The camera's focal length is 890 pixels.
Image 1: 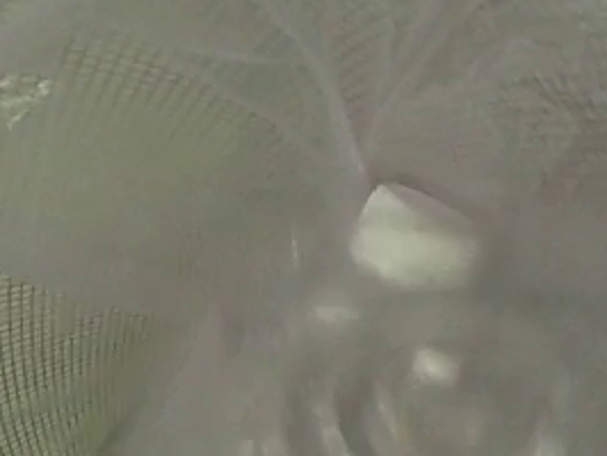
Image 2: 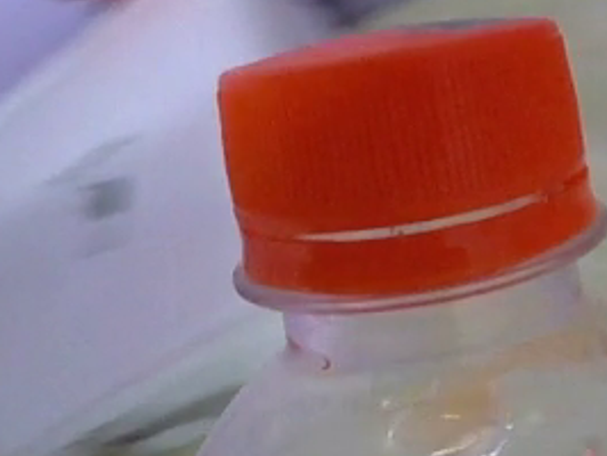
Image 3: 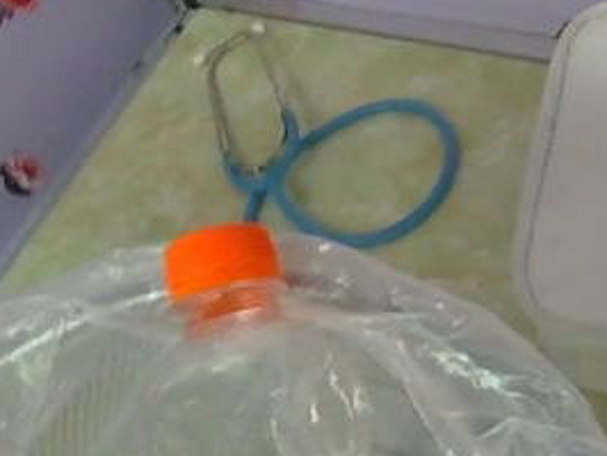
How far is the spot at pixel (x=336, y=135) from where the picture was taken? 670 mm
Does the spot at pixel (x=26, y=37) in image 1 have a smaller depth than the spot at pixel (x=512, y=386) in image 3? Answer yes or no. yes
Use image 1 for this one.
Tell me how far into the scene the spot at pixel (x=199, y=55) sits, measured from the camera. 144 mm
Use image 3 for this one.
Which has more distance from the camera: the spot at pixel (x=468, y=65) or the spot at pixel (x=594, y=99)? the spot at pixel (x=468, y=65)
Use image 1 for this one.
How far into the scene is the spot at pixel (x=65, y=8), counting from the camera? 142 mm
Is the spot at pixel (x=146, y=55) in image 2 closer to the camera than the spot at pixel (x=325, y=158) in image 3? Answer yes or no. yes
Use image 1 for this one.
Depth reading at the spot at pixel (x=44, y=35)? 145 mm
